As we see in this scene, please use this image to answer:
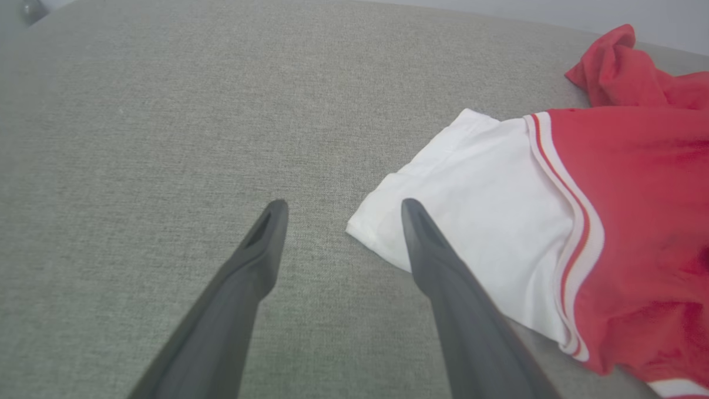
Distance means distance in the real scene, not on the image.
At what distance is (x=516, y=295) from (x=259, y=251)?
0.427ft

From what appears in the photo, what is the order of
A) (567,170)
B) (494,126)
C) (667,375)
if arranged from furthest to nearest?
1. (494,126)
2. (567,170)
3. (667,375)

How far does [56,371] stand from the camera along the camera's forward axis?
12.2 centimetres

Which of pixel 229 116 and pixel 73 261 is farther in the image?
pixel 229 116

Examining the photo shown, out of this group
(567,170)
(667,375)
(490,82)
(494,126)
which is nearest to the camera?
(667,375)

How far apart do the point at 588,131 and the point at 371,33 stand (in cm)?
20.9

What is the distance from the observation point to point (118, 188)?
16.5 centimetres

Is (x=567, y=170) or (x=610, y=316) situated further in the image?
(x=567, y=170)

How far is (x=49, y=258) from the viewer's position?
0.469ft

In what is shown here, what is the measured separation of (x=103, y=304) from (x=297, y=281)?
9.3 centimetres

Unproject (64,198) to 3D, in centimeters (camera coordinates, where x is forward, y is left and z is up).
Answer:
(15.9, 16.7, 0.0)

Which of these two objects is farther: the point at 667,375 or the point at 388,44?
the point at 388,44

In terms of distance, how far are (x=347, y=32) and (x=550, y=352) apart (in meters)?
0.299

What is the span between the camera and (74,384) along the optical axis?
0.397ft

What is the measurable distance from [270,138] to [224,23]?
0.565 ft

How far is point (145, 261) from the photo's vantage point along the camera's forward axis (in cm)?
14.7

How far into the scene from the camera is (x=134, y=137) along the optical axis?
184mm

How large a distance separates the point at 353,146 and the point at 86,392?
0.182 meters

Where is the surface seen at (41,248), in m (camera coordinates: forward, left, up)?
(0.145, 0.165, -0.026)

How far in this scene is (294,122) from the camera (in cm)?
20.0

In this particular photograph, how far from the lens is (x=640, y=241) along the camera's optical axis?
0.144 metres

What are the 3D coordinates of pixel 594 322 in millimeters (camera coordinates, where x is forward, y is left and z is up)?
(133, -114, -59)

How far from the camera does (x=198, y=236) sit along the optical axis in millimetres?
155
